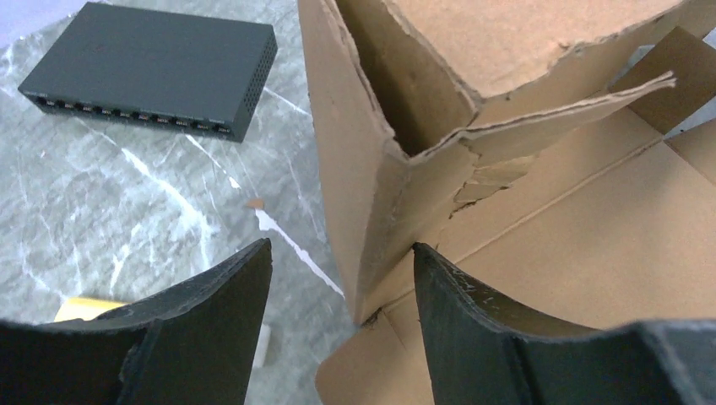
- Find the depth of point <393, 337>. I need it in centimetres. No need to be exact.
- 21 centimeters.
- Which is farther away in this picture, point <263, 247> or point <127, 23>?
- Point <127, 23>.
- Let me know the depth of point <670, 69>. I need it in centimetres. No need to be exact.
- 26 centimeters.
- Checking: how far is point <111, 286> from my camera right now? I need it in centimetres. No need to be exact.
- 22 centimeters.
